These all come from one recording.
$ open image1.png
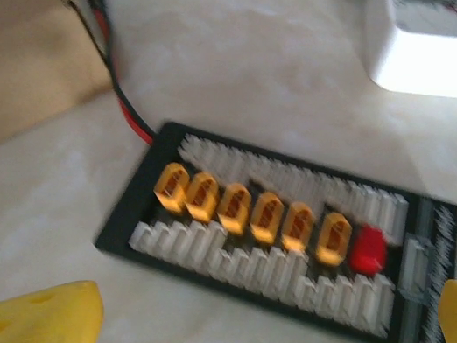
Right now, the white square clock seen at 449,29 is 174 millimeters from the gripper tips.
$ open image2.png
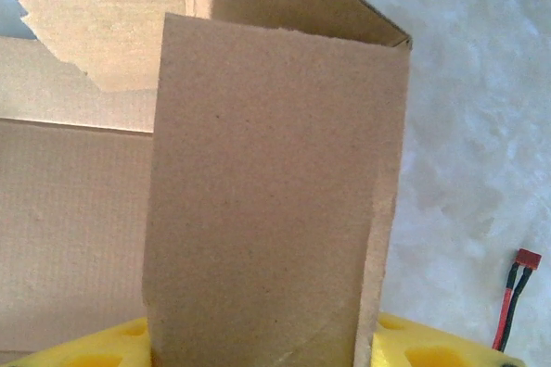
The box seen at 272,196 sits 42 millimeters from the gripper's fingertips.
